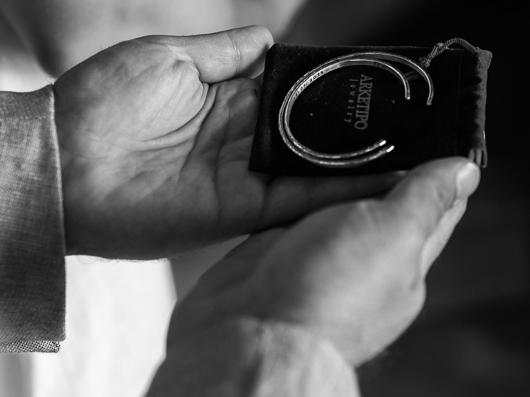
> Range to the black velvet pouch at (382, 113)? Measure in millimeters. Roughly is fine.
453 mm.
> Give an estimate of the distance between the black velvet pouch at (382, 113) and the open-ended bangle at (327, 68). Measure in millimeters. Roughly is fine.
39 mm.
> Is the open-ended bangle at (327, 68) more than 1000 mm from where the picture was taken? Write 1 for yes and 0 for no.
0
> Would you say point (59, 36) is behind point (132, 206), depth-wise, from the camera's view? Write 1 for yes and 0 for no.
1
